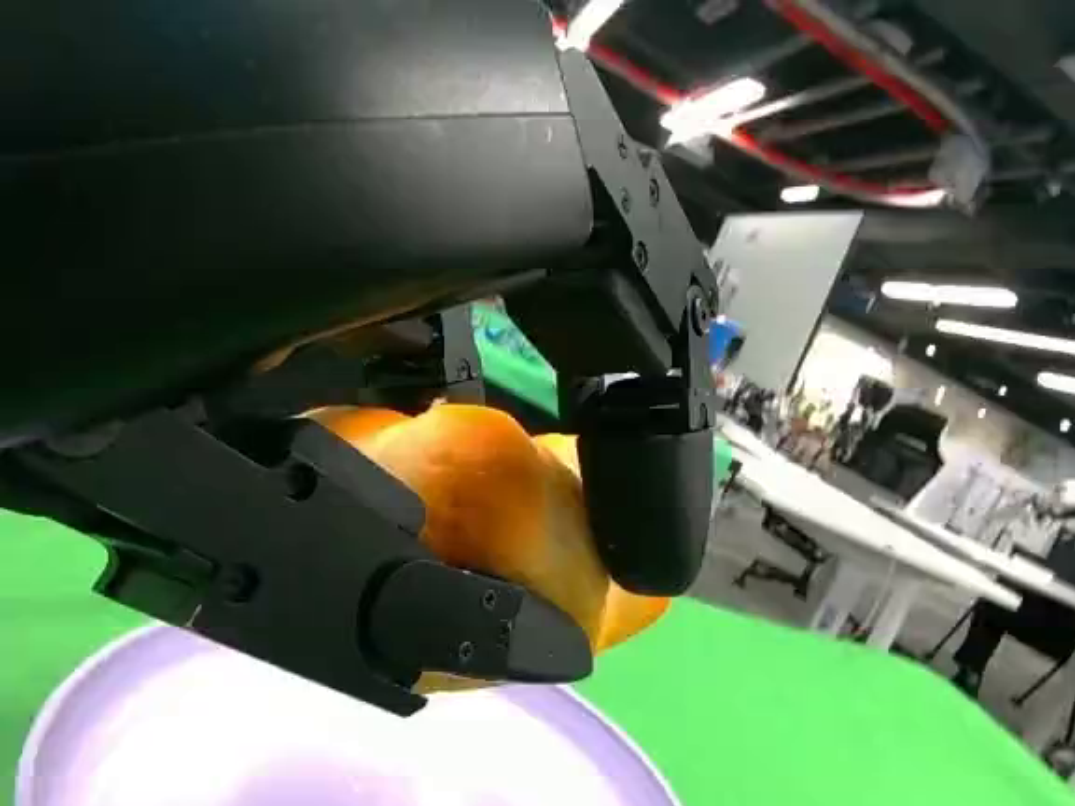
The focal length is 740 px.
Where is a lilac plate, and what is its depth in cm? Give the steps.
Position in the image: (189, 769)
Edge pixels: (21, 761), (648, 761)
Span in the image = 648 - 21 = 627 px
Real span ~ 19.2 cm
Distance from the camera = focal length * real span / span in the image = 740 * 19.2 / 627 = 22.7 cm
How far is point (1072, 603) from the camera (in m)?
2.150
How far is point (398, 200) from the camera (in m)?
0.066
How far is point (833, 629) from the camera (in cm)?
125.5
